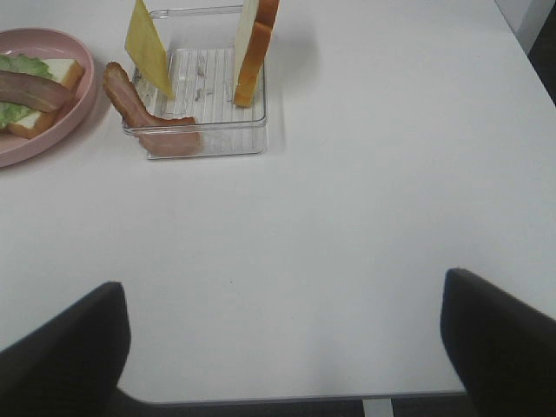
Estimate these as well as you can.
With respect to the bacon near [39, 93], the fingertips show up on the right side of the frame.
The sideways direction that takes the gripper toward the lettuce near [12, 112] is left.
